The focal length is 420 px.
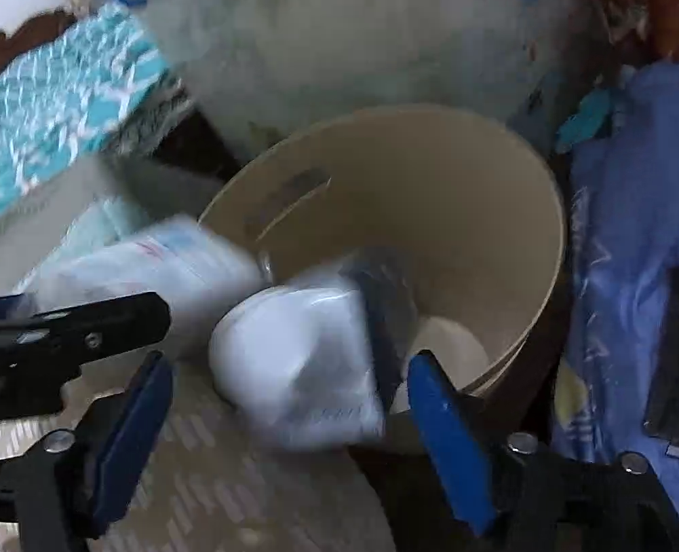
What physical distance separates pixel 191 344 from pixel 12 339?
0.085 meters

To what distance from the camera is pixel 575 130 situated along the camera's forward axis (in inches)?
18.17

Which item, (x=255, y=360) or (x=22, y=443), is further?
(x=22, y=443)

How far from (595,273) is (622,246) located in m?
0.042

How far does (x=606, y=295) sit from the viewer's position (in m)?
0.322

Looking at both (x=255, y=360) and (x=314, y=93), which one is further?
(x=314, y=93)

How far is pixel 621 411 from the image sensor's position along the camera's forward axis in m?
0.281

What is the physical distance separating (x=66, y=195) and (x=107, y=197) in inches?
3.57

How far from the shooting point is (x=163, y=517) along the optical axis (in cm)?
12.4

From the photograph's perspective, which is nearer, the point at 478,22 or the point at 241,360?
the point at 241,360

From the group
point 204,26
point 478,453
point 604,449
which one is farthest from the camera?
point 204,26

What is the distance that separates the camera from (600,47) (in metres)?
0.545

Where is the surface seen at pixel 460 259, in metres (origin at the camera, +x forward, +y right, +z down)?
(0.299, 0.089, -0.011)

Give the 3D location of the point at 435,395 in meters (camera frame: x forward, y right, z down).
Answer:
(0.097, 0.024, 0.029)

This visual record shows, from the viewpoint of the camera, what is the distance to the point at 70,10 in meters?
1.618

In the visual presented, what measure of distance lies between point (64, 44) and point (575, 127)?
6.802ft

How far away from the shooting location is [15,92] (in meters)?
1.356

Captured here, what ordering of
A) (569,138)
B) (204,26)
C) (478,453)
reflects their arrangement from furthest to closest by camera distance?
(569,138) → (204,26) → (478,453)

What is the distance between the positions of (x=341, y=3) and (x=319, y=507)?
270 mm

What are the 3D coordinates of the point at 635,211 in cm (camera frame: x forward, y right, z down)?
(33.9, 30.0, -5.9)

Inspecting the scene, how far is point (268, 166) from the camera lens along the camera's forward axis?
0.927 feet

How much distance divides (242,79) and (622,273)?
397 mm

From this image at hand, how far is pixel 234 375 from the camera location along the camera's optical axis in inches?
5.49
